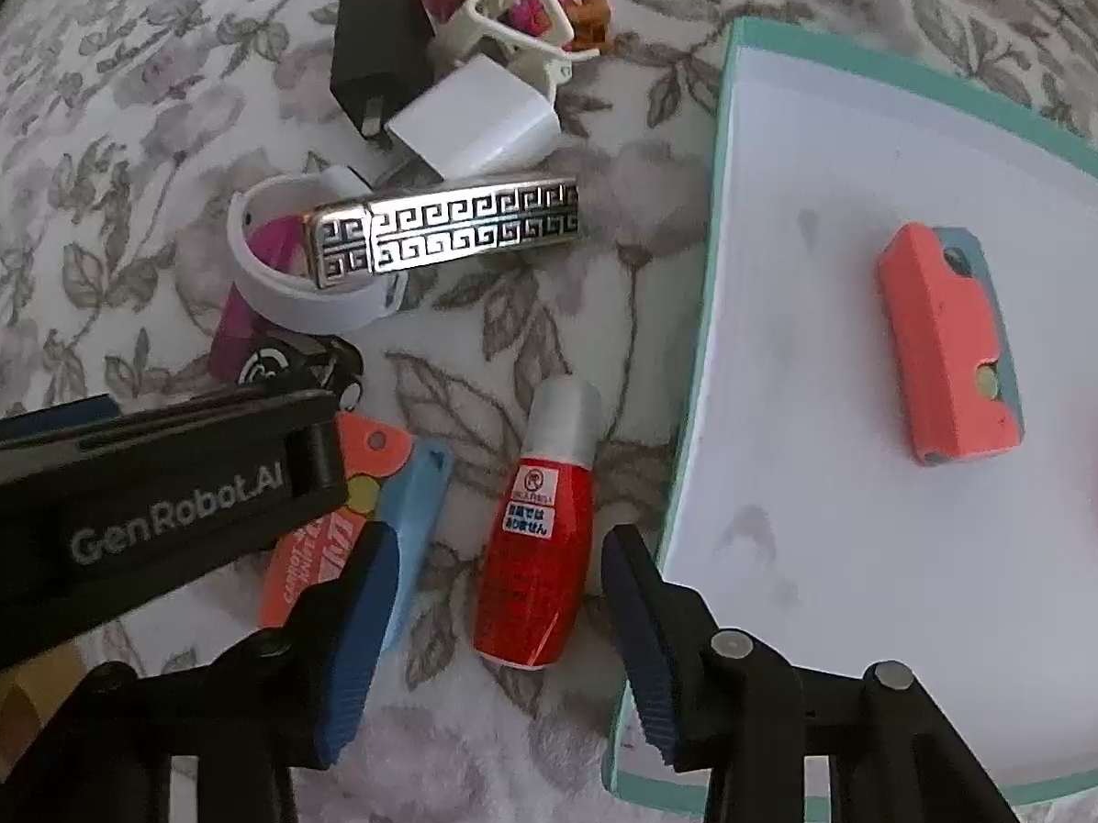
Input: Give me the longest visible dimension of the red bottle. (in mm) A rough figure will do. Return JSON.
Output: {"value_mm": 77}
Input: Can you estimate how far the teal-rimmed tray near (705, 329) is from the red bottle near (535, 550)? (in mm) A rough figure will do. Return JSON.
Output: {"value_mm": 66}
Input: Between the coral case near (944, 348) and the patterned metal lighter near (448, 238), how far is it? (in mm) A rough figure will do. Return JSON.
Output: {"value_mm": 139}
Input: How wide does the hand have to open to take the red bottle? (in mm) A rough figure will do. Return JSON.
Output: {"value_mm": 24}
